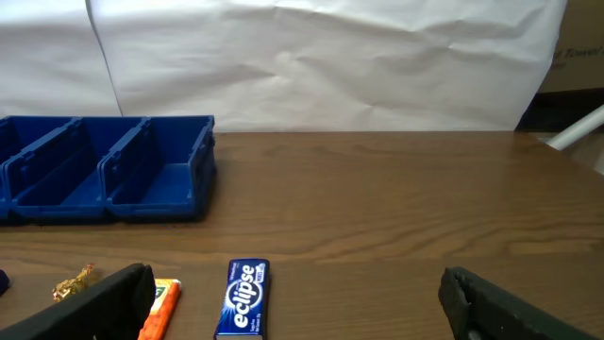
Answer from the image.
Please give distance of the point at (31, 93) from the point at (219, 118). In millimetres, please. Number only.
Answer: 332
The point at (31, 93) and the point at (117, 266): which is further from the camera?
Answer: point at (31, 93)
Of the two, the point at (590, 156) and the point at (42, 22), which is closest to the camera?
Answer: point at (42, 22)
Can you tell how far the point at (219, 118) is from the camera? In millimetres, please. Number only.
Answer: 598
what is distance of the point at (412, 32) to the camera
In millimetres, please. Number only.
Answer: 534
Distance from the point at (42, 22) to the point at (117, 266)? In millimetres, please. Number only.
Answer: 443
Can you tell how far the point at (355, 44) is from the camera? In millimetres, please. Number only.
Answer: 540
